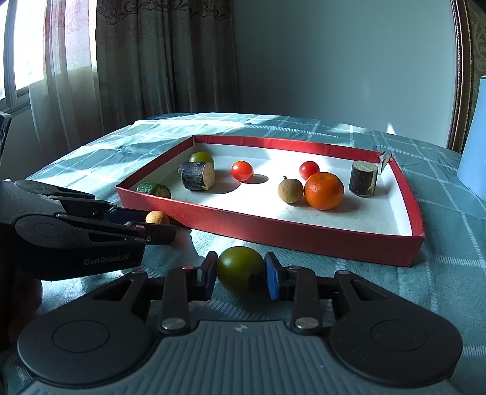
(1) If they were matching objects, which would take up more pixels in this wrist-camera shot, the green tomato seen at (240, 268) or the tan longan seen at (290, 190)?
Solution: The green tomato
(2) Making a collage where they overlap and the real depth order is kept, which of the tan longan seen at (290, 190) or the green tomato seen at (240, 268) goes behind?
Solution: The tan longan
